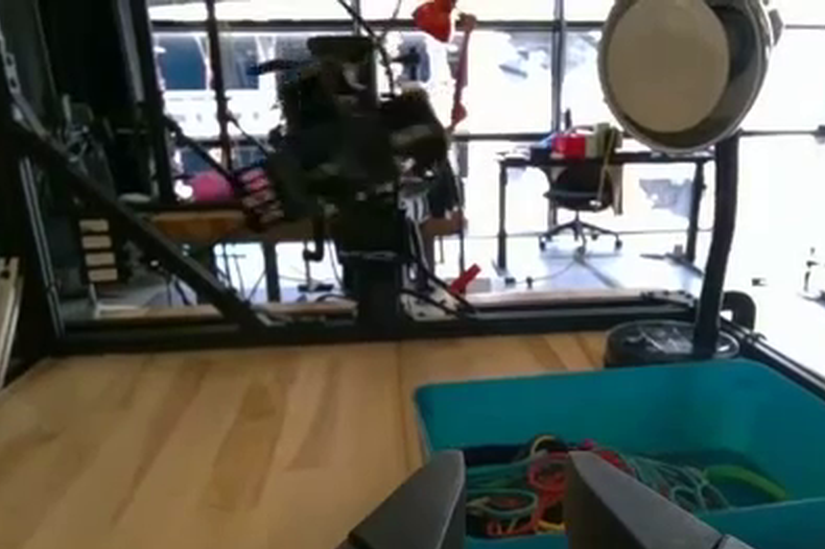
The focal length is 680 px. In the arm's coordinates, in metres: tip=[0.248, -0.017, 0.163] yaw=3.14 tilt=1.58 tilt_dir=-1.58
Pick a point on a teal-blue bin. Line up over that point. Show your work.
Teal-blue bin: pixel (702, 408)
Where the gripper would land: below the image
Error right in the image ≈ 0.161 m
Error up in the image ≈ 0.368 m
Image right, in the arm's axes = (cos(yaw), sin(yaw)) = (cos(3.14), sin(3.14)) = (-1.000, 0.002)
Image up, in the arm's axes = (-sin(yaw), cos(yaw)) = (-0.002, -1.000)
Move = error right · image right + error up · image up = 0.161 · (-1.000, 0.002) + 0.368 · (-0.002, -1.000) = (-0.162, -0.368) m
New position = tip + move = (0.248, -0.017) + (-0.162, -0.368) = (0.086, -0.385) m
Length of the move = √((-0.162)² + (-0.368)²) = 0.402 m
Lined up before the move (within 0.02 m)? 0.402 ≥ 0.02, so no
